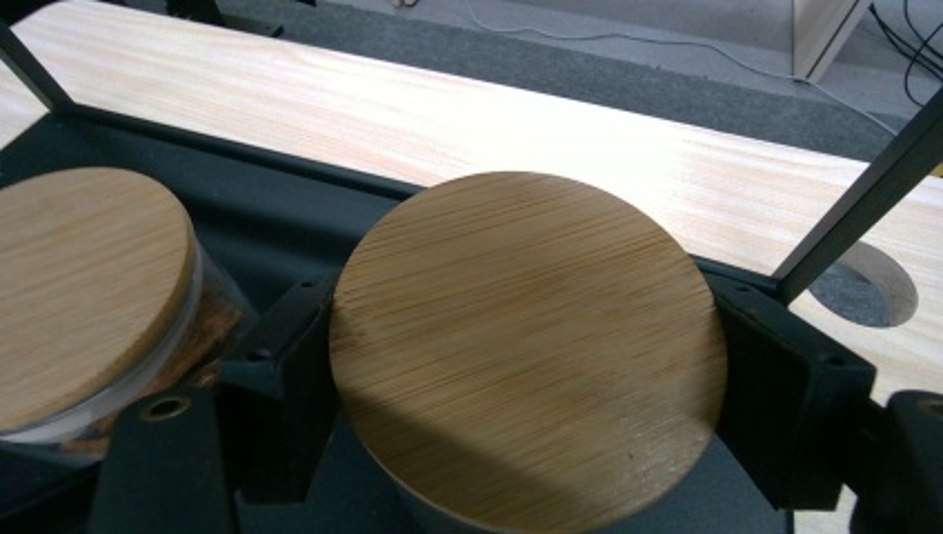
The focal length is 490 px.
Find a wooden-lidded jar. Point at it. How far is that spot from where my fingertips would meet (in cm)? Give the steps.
Where the fingertips would meet: pixel (509, 295), depth ~ 11.2 cm
Wooden-lidded jar: pixel (528, 348), depth ~ 8.1 cm
Ahead = object depth - fingertip depth = 8.1 - 11.2 = -3.1 cm
Right of the fingertips ~ 0.1 cm
Down from the fingertips ~ 0.7 cm
Total distance = sqrt(ahead**2 + right**2 + down**2) = sqrt((-3.1)**2 + 0.1**2 + 0.7**2) = 3.2 cm
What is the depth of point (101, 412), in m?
0.10
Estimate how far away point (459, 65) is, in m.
1.40
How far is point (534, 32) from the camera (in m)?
1.50
